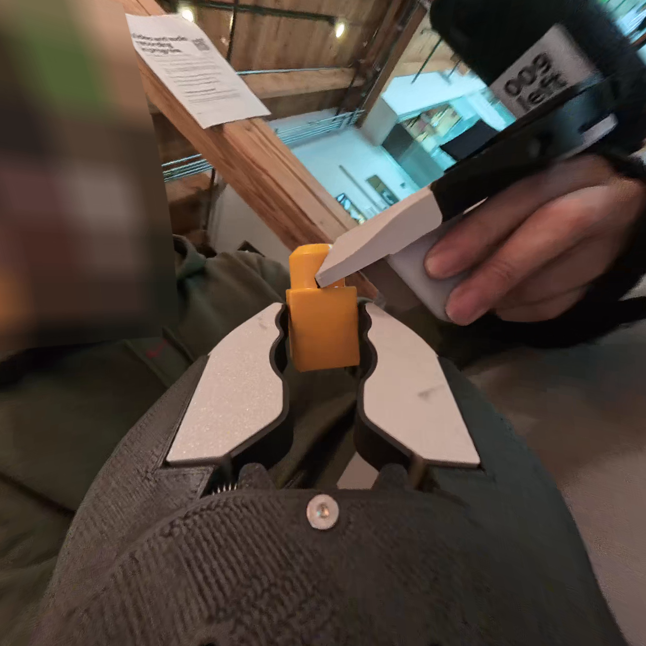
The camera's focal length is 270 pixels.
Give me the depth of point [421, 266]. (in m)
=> 0.115m
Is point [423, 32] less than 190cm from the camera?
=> No
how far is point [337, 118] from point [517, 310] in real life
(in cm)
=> 515.7cm
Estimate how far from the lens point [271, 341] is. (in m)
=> 0.100m
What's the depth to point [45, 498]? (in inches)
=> 9.1in
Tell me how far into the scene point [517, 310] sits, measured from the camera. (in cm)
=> 15.2cm
